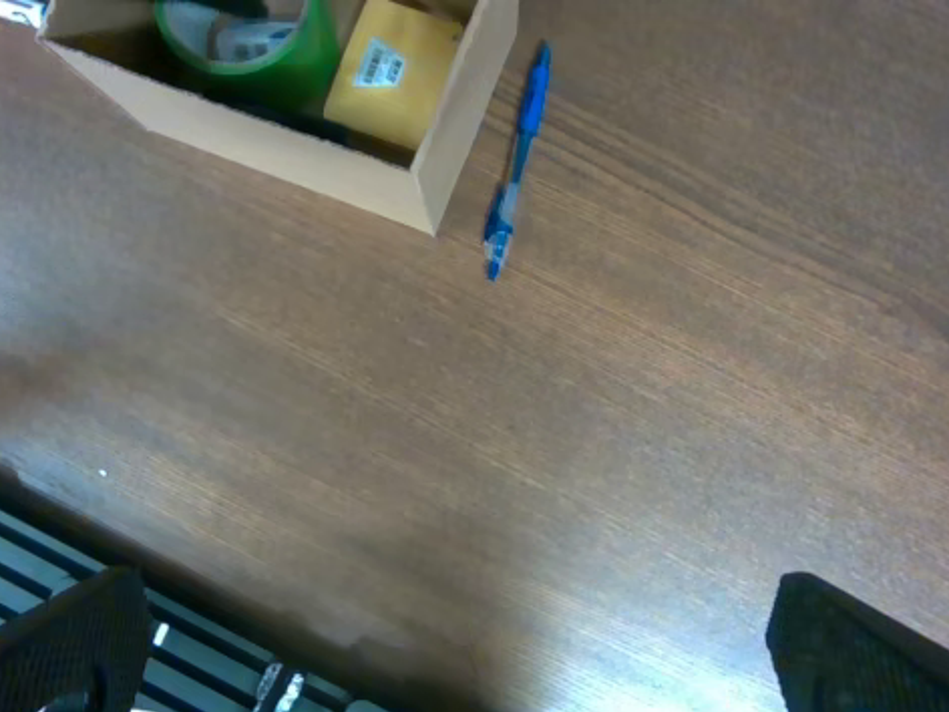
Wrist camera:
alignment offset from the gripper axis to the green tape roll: left: 10 cm, then up: 6 cm
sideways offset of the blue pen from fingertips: right: 2 cm
